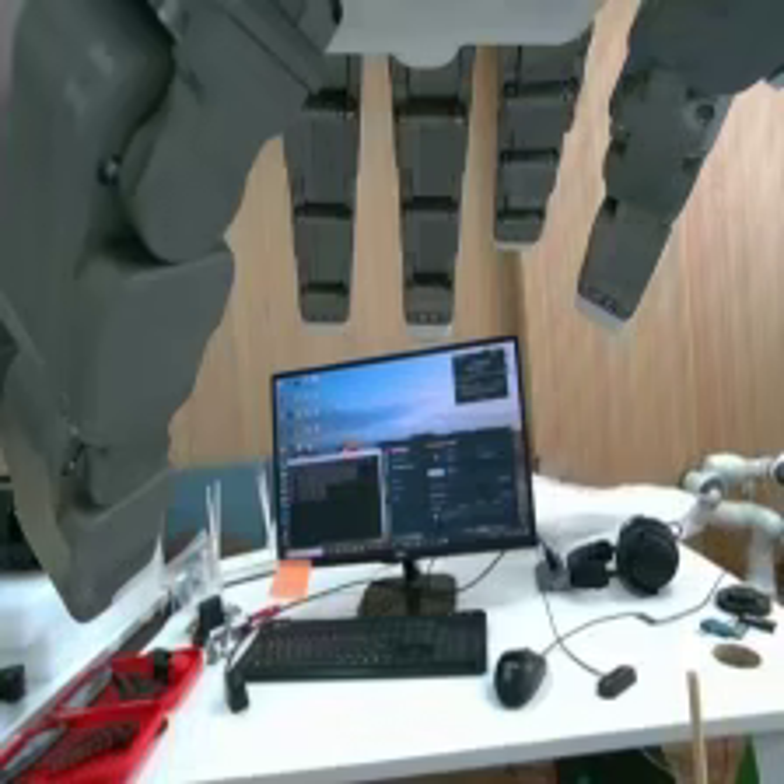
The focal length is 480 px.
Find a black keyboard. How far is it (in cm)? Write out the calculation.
Position in the image: (421, 645)
Endpoints: (246, 653), (484, 643)
Apparent size = √((484 - 246)² + (653 - 643)²) = 238 px
Physical size ≈ 42.8 cm
Depth = focal length × physical size / apparent size = 480 × 42.8 / 238 = 86.3 cm
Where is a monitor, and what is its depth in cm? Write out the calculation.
Position in the image: (404, 460)
Endpoints: (278, 468), (525, 444)
Apparent size = √((525 - 278)² + (468 - 444)²) = 248 px
Physical size ≈ 52.5 cm
Depth = focal length × physical size / apparent size = 480 × 52.5 / 248 = 101.6 cm
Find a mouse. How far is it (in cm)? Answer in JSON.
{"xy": [519, 673], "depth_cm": 68.1}
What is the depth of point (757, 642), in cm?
72.4
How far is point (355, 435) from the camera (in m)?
1.024
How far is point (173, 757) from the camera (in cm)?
66.2
